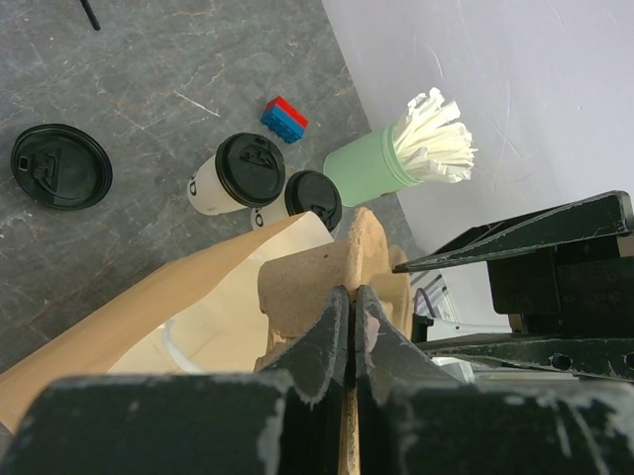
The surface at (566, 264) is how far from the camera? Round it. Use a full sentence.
The image puts the surface at (566, 264) at a depth of 23 cm.

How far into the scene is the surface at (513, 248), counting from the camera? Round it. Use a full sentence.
The surface at (513, 248) appears at a camera distance of 22 cm.

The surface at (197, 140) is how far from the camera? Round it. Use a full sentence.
From the look of it, the surface at (197, 140) is 60 cm from the camera.

